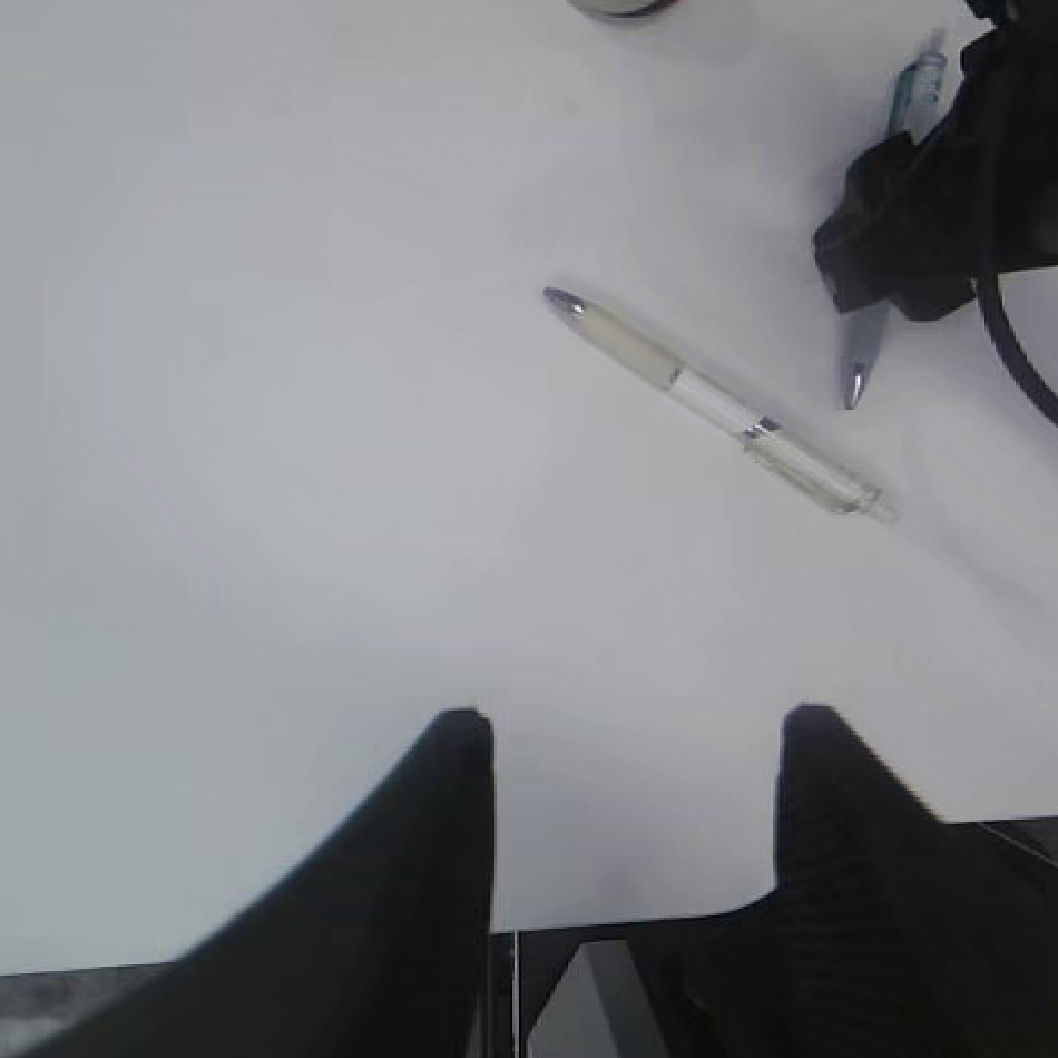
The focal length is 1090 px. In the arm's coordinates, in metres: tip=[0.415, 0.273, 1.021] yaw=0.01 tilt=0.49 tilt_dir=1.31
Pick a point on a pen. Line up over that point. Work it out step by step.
Pen: pixel (774, 446)
Going straight down, the gripper lands at: (519, 669)
Gap right in the image ≈ 0.087 m
Gap up in the image ≈ 0.077 m
Image right, in the arm's axes = (cos(yaw), sin(yaw)) = (cos(0.01), sin(0.01)) = (1.000, 0.010)
Image up, in the arm's axes = (-sin(yaw), cos(yaw)) = (-0.010, 1.000)
Move = gap right × image right + gap up × image up = 0.087 × (1.000, 0.010) + 0.077 × (-0.010, 1.000) = (0.086, 0.078) m
New position = tip + move = (0.415, 0.273) + (0.086, 0.078) = (0.501, 0.351) m
Distance to move = √(0.086² + 0.078²) = 0.116 m
Lined up to begin with (within 0.02 m)? 0.116 ≥ 0.02, so no
